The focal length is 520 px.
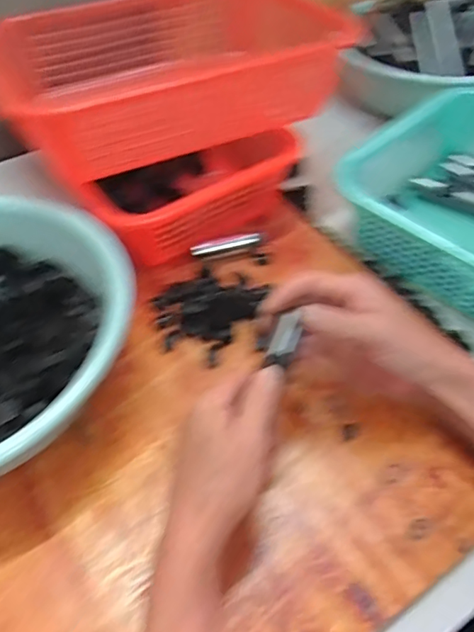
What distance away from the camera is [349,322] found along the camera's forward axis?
0.399m

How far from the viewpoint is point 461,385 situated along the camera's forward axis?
412mm

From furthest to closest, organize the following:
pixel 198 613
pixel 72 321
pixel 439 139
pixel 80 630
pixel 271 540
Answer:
pixel 439 139
pixel 72 321
pixel 271 540
pixel 80 630
pixel 198 613

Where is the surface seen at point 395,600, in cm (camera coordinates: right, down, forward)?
(11.1, 19.8, 37.9)

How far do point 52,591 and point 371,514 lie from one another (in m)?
0.244

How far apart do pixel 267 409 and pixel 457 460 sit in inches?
7.01

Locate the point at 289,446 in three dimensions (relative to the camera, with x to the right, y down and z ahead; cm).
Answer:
(4.4, 11.0, 44.9)

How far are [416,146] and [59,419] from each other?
0.545 meters

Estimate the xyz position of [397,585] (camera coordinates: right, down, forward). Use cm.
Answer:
(11.3, 19.1, 38.5)

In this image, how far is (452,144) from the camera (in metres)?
0.679

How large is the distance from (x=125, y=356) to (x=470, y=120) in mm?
522

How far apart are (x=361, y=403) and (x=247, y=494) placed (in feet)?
0.556

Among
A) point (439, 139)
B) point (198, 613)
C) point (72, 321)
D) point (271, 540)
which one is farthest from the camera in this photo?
point (439, 139)

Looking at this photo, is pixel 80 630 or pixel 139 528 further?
pixel 139 528

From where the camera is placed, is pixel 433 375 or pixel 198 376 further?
pixel 198 376

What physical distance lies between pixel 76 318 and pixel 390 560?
12.38 inches

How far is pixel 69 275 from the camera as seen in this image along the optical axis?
1.716 ft

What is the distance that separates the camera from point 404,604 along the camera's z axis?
14.86 inches

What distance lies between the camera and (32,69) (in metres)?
0.639

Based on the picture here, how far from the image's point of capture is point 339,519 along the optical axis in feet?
1.361

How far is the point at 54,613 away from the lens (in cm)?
37.2

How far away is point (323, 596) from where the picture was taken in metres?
0.382

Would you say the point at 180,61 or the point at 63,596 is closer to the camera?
the point at 63,596
